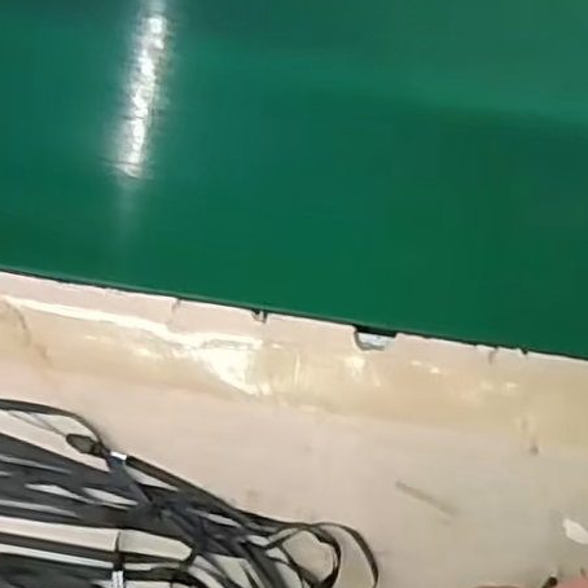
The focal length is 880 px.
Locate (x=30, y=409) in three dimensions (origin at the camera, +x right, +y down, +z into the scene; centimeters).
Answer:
(-17.2, 7.5, 56.6)

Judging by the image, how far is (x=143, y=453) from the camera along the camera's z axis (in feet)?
1.848

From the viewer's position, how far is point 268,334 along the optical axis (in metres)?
0.590

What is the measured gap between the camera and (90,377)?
0.573 meters

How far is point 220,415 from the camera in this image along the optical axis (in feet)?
1.898

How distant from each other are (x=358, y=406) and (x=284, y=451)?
5.7cm

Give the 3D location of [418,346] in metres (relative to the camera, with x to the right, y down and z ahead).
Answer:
(0.083, 0.035, 0.599)

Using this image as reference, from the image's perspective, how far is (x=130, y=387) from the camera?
0.572 m

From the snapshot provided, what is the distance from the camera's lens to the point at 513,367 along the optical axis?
1.953ft

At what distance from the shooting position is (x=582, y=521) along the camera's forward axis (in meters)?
0.583

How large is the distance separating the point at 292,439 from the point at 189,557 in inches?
3.93

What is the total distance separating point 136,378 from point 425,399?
191mm

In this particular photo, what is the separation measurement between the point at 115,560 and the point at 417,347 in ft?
0.779

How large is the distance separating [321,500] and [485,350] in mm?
148

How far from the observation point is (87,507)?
0.548 metres

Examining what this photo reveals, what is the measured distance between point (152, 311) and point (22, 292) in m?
0.090

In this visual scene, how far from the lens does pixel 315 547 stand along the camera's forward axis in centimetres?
54.9

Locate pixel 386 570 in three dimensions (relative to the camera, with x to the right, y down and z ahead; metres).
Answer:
(0.057, 0.173, 0.560)
